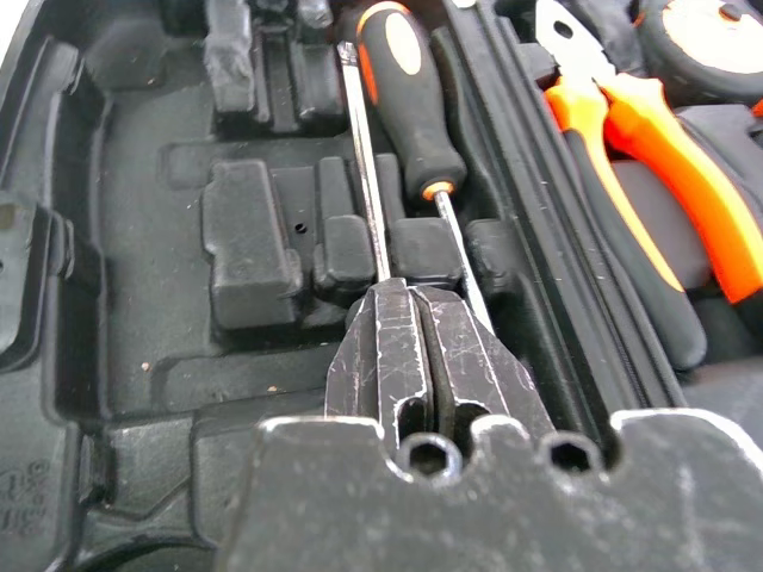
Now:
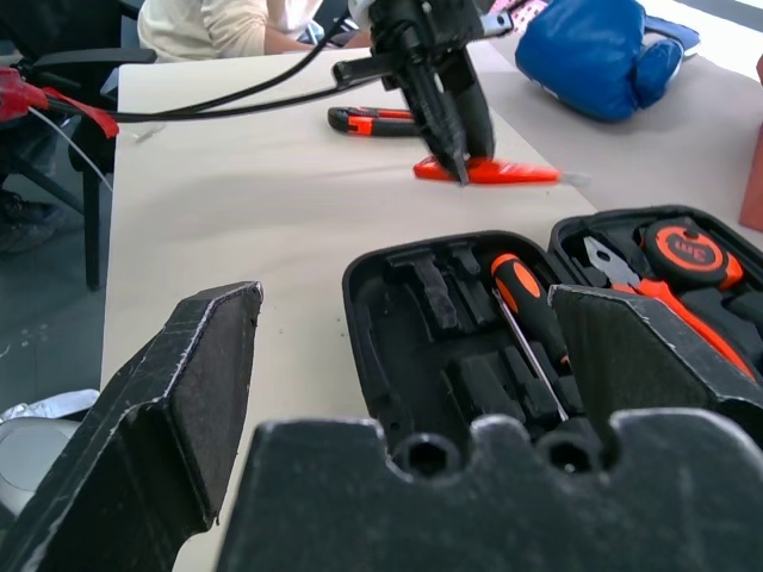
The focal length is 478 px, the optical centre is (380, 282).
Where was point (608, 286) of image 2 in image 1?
[554, 78]
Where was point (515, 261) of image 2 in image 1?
[395, 13]
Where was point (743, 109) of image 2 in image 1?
out of view
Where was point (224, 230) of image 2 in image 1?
out of view
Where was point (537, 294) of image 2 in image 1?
[412, 72]
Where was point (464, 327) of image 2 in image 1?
[274, 119]
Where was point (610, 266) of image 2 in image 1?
[570, 47]
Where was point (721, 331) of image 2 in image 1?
[735, 177]
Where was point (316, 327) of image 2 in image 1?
hidden
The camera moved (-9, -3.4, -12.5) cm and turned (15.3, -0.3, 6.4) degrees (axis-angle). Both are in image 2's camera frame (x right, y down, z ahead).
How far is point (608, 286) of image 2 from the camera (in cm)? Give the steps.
Same point in image 1: (554, 78)
Lens distortion: small
With the camera's turn undone = (554, 78) rotated by (-15.3, 0.3, -6.4) degrees = (528, 200)
Parallax in y = 200 - 286 = -86 px
Pixels from centre = 200 - 282 = -82 px
Depth = (focal length * move down - pixels from centre * move ahead) / parallax = (478 * (-3.4) - (-82) * (-12.5)) / (-86) = (-1625.2 - 1025) / (-86) = -2650.2 / (-86) = 30.8 cm
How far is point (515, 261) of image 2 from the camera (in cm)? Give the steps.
Same point in image 1: (395, 13)
Lens distortion: small
With the camera's turn undone = (395, 13) rotated by (-15.3, 0.3, -6.4) degrees = (376, 162)
Parallax in x = 376 - 515 = -139 px
Pixels from centre = 376 - 380 = -4 px
Depth = (focal length * move right - pixels from centre * move ahead) / parallax = (478 * (-9) - (-4) * (-12.5)) / (-139) = (-4302 - 50) / (-139) = -4352 / (-139) = 31.3 cm
